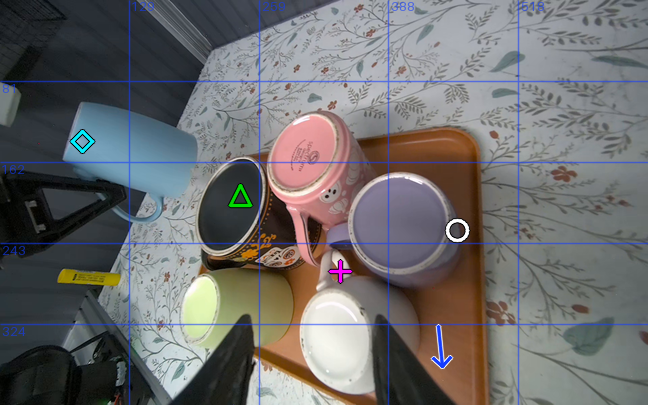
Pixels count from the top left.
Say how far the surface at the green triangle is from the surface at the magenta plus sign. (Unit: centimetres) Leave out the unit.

13.2

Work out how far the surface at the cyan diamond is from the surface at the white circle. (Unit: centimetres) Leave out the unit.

33.6

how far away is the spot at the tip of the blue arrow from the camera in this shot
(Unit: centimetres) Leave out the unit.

19.4

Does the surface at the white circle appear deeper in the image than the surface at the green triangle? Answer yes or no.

no

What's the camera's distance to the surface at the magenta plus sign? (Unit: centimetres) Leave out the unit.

25.2

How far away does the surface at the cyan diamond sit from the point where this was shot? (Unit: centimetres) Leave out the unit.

21.5

